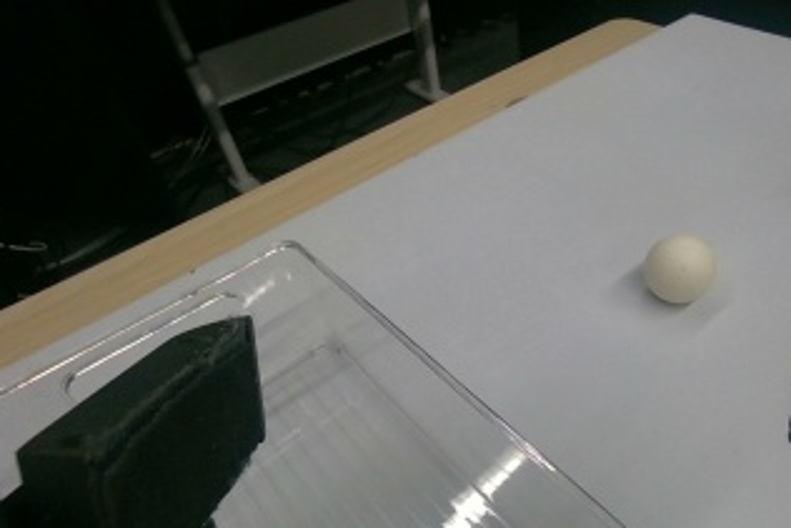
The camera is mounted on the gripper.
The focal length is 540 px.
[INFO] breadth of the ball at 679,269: 4 cm
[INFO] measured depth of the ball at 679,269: 30 cm
